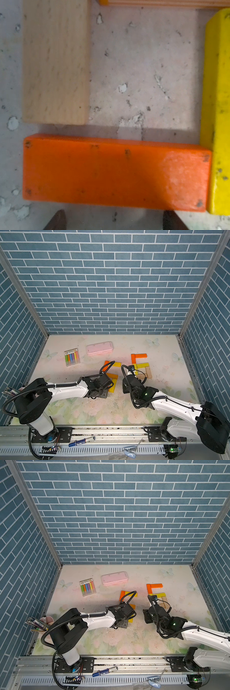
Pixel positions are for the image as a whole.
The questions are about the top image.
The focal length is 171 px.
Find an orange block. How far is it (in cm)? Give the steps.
Location: (113, 170)
Opposite edges: (22, 166), (209, 179)
Size in the image = √((209 − 22)² + (179 − 166)²) = 187 px
True size ≈ 8.8 cm
Distance from the camera = focal length × true size ÷ size in the image = 171 × 8.8 ÷ 187 = 8.0 cm
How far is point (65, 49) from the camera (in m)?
0.076
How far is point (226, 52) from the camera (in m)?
0.078
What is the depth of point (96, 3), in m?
0.086
